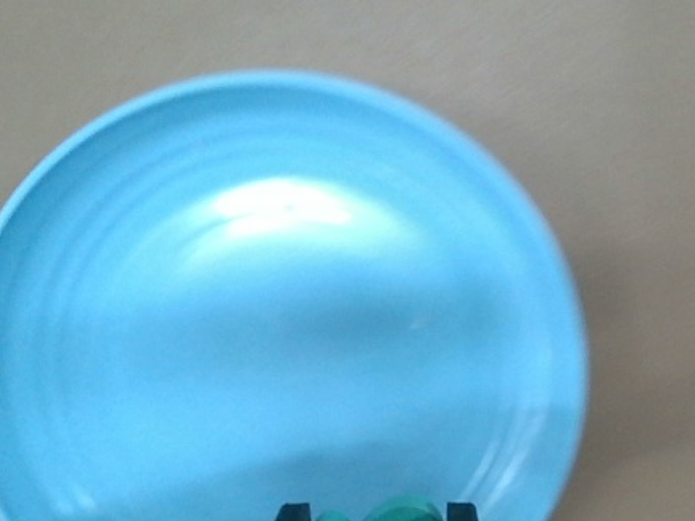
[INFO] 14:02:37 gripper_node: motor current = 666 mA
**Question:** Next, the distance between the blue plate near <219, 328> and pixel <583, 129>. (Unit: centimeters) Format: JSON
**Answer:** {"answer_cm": 14.5}

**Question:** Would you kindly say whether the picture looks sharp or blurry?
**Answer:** It looks rather blurry.

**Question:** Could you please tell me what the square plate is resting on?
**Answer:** The plate is round, on a plain brownish surface.

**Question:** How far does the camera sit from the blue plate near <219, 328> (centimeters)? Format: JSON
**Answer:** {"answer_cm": 21.9}

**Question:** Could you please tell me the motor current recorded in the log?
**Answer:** The log records a motor current of 666 mA.

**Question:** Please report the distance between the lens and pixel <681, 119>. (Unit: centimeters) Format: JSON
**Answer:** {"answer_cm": 21.5}

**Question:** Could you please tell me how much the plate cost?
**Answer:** The photo can't show its price.

